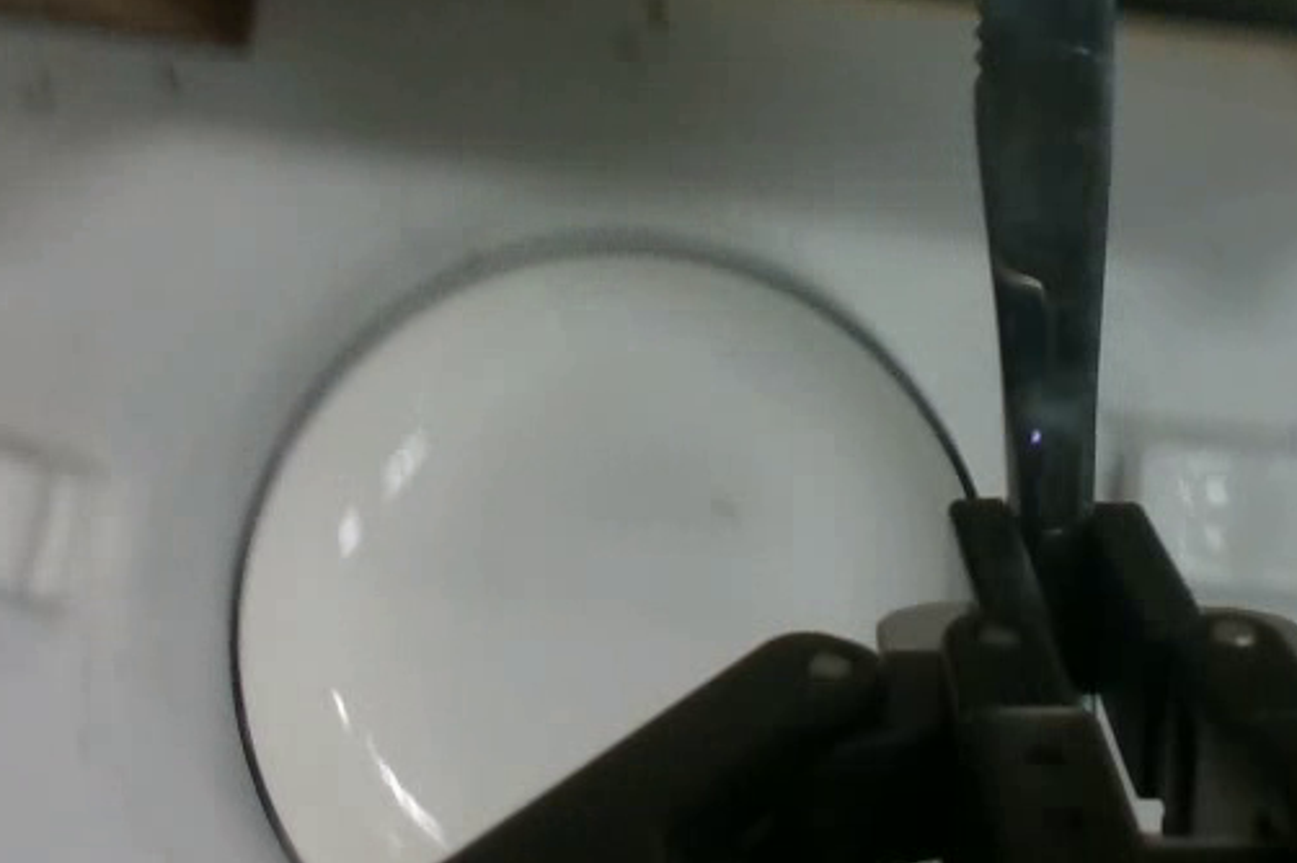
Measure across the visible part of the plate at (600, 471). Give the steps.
Real size ≈ 17.2 cm
Edges: (239, 705), (874, 348)
Size in the image = √((874 − 239)² + (705 − 348)²) = 728 px
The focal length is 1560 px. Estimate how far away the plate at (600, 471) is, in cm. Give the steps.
Depth = focal length × real size ÷ size in the image = 1560 × 17.2 ÷ 728 = 36.9 cm
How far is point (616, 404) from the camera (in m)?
0.383
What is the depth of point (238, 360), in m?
0.409
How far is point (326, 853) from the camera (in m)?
0.364
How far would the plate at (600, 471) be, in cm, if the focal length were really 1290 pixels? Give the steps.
Depth = focal length × real size ÷ size in the image = 1290 × 17.2 ÷ 728 = 30.5 cm
